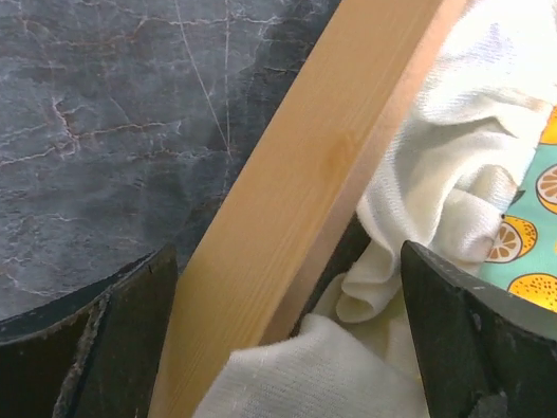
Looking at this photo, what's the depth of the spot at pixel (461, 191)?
I'd say 149 millimeters.
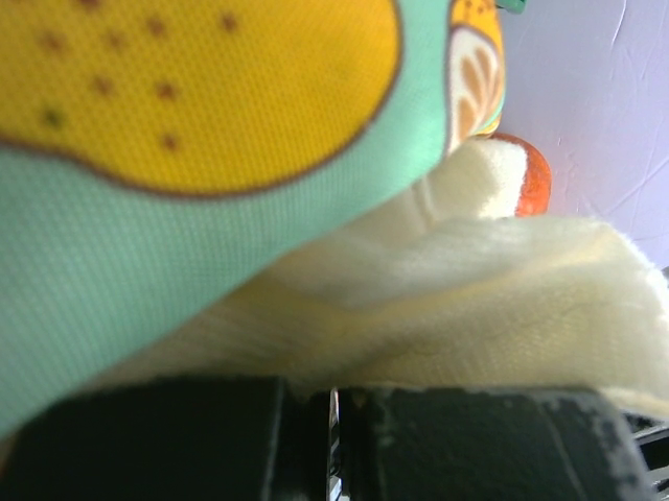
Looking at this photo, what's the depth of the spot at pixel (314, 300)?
I'd say 68 millimeters.
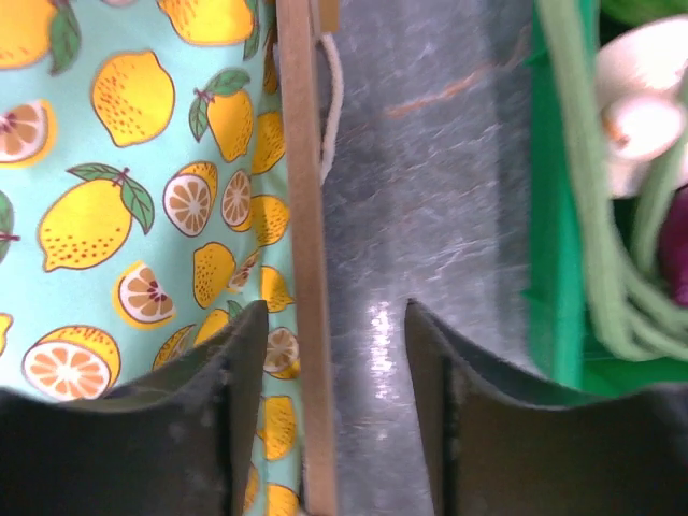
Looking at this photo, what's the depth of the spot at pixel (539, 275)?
I'd say 228 millimeters.
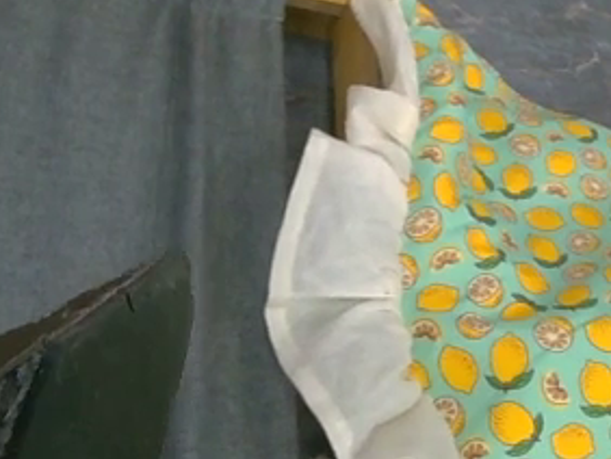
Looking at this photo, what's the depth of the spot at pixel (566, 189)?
I'd say 519 millimeters.
